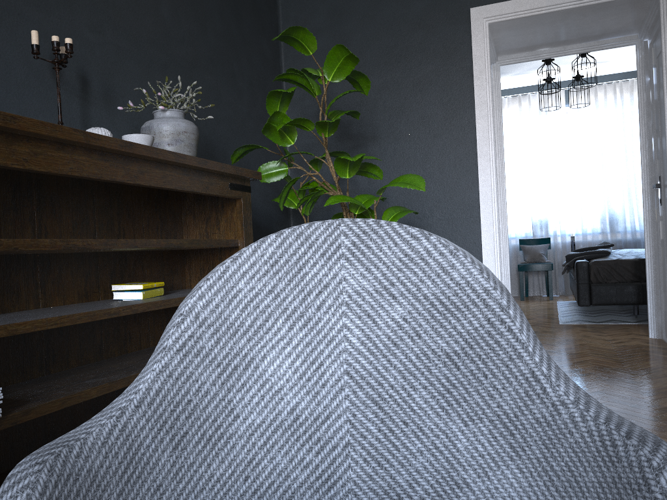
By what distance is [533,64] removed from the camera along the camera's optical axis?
731 centimetres

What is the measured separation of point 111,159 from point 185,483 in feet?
4.75

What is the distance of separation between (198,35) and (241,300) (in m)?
2.83

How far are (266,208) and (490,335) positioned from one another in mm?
3270

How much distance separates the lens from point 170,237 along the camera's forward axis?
9.25 ft

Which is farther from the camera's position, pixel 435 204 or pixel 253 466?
pixel 435 204

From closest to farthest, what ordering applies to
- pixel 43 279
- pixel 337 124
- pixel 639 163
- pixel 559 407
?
pixel 559 407 < pixel 43 279 < pixel 337 124 < pixel 639 163

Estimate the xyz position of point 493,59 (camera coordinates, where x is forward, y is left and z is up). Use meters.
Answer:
(4.48, -1.24, 1.55)

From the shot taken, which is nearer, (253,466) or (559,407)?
(559,407)

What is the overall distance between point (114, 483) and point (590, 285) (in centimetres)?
516

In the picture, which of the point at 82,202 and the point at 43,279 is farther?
the point at 82,202

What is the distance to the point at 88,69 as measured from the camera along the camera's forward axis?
2416 mm

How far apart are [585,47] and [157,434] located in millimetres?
4593

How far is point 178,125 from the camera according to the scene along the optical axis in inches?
94.7

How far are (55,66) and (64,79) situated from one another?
6cm

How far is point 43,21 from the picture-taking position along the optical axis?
221cm

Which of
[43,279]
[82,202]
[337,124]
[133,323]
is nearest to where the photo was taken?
[43,279]

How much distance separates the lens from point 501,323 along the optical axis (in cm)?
70

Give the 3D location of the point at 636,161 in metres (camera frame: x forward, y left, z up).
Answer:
(7.44, -3.90, 1.26)

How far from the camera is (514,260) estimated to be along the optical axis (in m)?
8.06

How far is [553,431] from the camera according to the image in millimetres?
637

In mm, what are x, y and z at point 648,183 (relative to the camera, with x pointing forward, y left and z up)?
(4221, -2302, 555)

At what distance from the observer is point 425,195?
3.88 m
